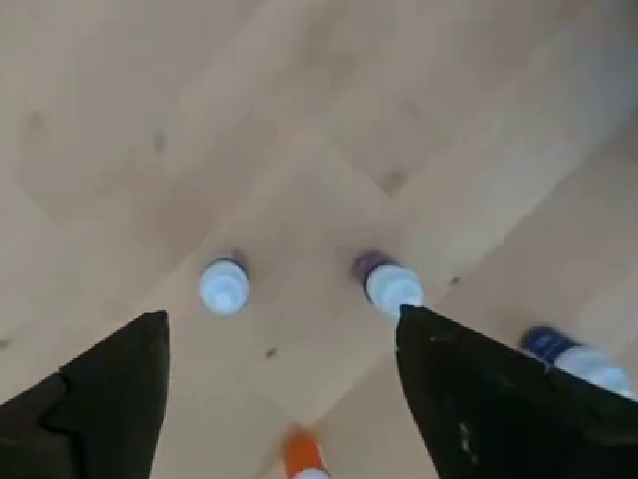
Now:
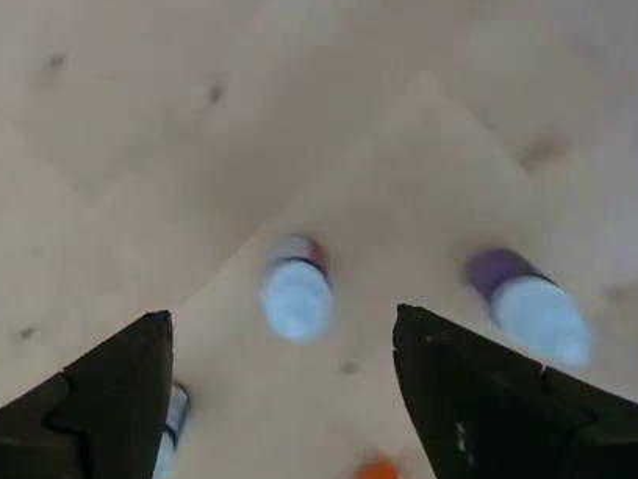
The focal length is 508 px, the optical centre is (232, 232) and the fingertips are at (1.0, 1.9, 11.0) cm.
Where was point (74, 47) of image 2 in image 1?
[52, 109]
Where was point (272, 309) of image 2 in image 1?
[207, 307]
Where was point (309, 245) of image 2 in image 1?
[235, 256]
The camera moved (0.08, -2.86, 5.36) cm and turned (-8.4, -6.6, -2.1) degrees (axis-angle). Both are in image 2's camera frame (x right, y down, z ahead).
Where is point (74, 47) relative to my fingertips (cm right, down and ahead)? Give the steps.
Same point in image 1: (52, 109)
Lens distortion: small
Without the rotation = (52, 109) rotated by (8.4, 6.6, 2.1) degrees = (115, 27)
Shift in x = 115 - 74 = 41 px
Pixels from centre = 115 - 232 = -117 px
Depth = (focal length × move right - pixels from centre × move ahead) / shift = (508 × 0.08 - (-117) × 5.36) / 41 = (40.64 - (-627.12)) / 41 = 667.76 / 41 = 16.3 cm
Right of the camera = (x - centre x) × depth / focal length = (74 - 232) × 16.3 / 508 = -5.1 cm
Down from the camera = (y - centre y) × depth / focal length = (47 - 232) × 16.3 / 508 = -5.9 cm
Offset = (right, down, depth) - fingertips = (-5.1, -5.9, 16.3) - (1.0, 1.9, 11.0) = (-6.1, -7.8, 5.3) cm
Between the fingers? no
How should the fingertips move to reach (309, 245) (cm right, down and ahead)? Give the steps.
Same point in image 1: (235, 256)
Lens distortion: small
Without the rotation = (235, 256) rotated by (8.4, 6.6, 2.1) degrees = (295, 182)
Shift in y = 182 - 245 = -63 px
Pixels from centre = 182 - 232 = -50 px
Depth = (focal length × move down - pixels from centre × move ahead) / shift = (508 × (-2.86) - (-50) × 5.36) / (-63) = (-1452.88 - (-268)) / (-63) = -1184.88 / (-63) = 18.8 cm
Right of the camera = (x - centre x) × depth / focal length = (309 - 232) × 18.8 / 508 = 2.8 cm
Down from the camera = (y - centre y) × depth / focal length = (245 - 232) × 18.8 / 508 = 0.5 cm
Offset = (right, down, depth) - fingertips = (2.8, 0.5, 18.8) - (1.0, 1.9, 11.0) = (1.8, -1.4, 7.8) cm
Between the fingers? no
